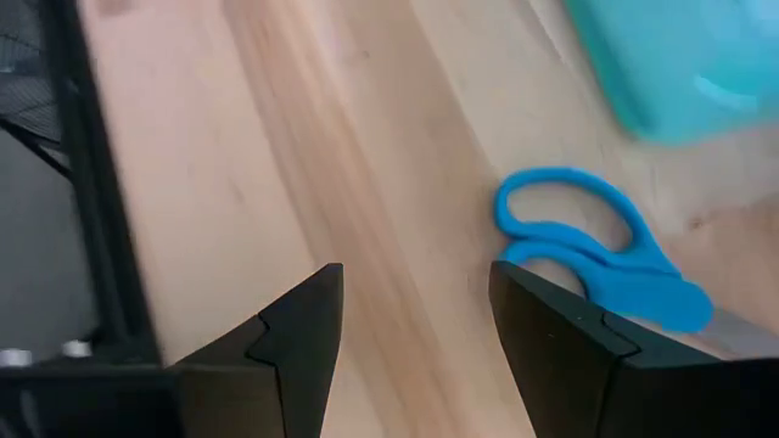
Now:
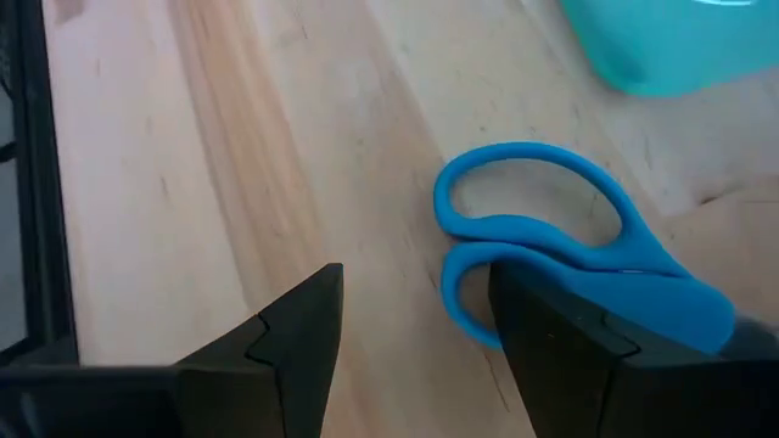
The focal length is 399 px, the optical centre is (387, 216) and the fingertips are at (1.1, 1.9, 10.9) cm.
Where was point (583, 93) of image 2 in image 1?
[606, 134]
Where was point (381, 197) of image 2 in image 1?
[444, 204]
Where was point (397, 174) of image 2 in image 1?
[457, 185]
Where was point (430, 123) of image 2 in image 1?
[484, 145]
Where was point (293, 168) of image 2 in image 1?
[364, 177]
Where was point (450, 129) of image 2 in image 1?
[502, 151]
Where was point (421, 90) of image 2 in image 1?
[476, 117]
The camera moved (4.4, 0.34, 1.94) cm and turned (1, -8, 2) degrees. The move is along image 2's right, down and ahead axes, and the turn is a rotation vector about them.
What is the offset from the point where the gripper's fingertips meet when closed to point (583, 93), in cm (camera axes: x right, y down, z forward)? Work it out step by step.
In image 1: (606, 134)
Lens distortion: small
With the camera's turn undone = (606, 134) rotated by (-1, 8, -2) degrees = (681, 125)
Disparity in x = 681 − 583 = 98 px
Pixels from centre = 681 − 387 = 294 px
Depth = (focal length × move right − pixels from centre × move ahead) / disparity = (399 × 4.4 − 294 × 1.94) / 98 = (1755.6 − 570.36) / 98 = 1185.24 / 98 = 12.1 cm
Right of the camera = (x − centre x) × depth / focal length = (583 − 387) × 12.1 / 399 = 5.9 cm
Down from the camera = (y − centre y) × depth / focal length = (93 − 216) × 12.1 / 399 = -3.7 cm
Offset = (right, down, depth) − fingertips = (5.9, -3.7, 12.1) − (1.1, 1.9, 10.9) = (4.8, -5.6, 1.2) cm
Between the fingers? no
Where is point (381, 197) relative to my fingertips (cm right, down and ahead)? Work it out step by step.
In image 1: (444, 204)
Lens distortion: small
With the camera's turn undone = (444, 204) rotated by (-1, 8, -2) degrees = (502, 208)
Disparity in x = 502 − 381 = 121 px
Pixels from centre = 502 − 387 = 115 px
Depth = (focal length × move right − pixels from centre × move ahead) / disparity = (399 × 4.4 − 115 × 1.94) / 121 = (1755.6 − 223.1) / 121 = 1532.5 / 121 = 12.7 cm
Right of the camera = (x − centre x) × depth / focal length = (381 − 387) × 12.7 / 399 = -0.2 cm
Down from the camera = (y − centre y) × depth / focal length = (197 − 216) × 12.7 / 399 = -0.6 cm
Offset = (right, down, depth) − fingertips = (-0.2, -0.6, 12.7) − (1.1, 1.9, 10.9) = (-1.3, -2.5, 1.8) cm
Between the fingers? no
